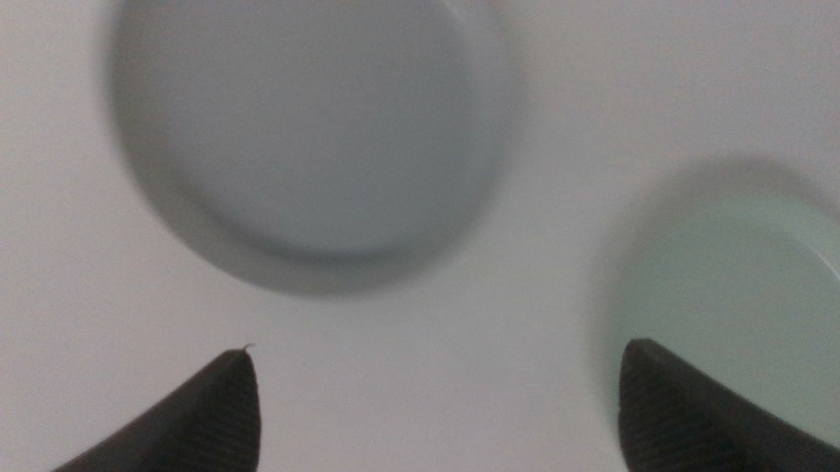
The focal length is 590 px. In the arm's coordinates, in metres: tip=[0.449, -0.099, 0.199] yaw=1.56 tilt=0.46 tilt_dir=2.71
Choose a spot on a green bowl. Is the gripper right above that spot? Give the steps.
Green bowl: at (735, 302)
Where the gripper would land: (363, 311)
Offset right in the picture ~ 0.203 m
Offset up in the picture ~ -0.006 m
Picture right, in the arm's axes = (cos(yaw), sin(yaw)) = (cos(1.56), sin(1.56)) = (0.011, 1.000)
Picture up, in the arm's axes = (-sin(yaw), cos(yaw)) = (-1.000, 0.011)
Move = offset right * picture right + offset up * picture up = 0.203 * (0.011, 1.000) + (-0.006) * (-1.000, 0.011) = (0.008, 0.203) m
New position = tip + move = (0.449, -0.099) + (0.008, 0.203) = (0.457, 0.104) m
Distance to move = sqrt(0.008**2 + 0.203**2) = 0.203 m
Lined up (within 0.02 m)? 0.203 >= 0.02, so no
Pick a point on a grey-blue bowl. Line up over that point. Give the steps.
Grey-blue bowl: at (309, 125)
Where the gripper would land: (363, 311)
Offset right in the picture ~ -0.023 m
Offset up in the picture ~ 0.092 m
Picture right, in the arm's axes = (cos(yaw), sin(yaw)) = (cos(1.56), sin(1.56)) = (0.011, 1.000)
Picture up, in the arm's axes = (-sin(yaw), cos(yaw)) = (-1.000, 0.011)
Move = offset right * picture right + offset up * picture up = -0.023 * (0.011, 1.000) + 0.092 * (-1.000, 0.011) = (-0.092, -0.022) m
New position = tip + move = (0.449, -0.099) + (-0.092, -0.022) = (0.357, -0.121) m
Distance to move = sqrt((-0.092)**2 + (-0.022)**2) = 0.095 m
Already lined up (within 0.02 m)? 0.095 >= 0.02, so no
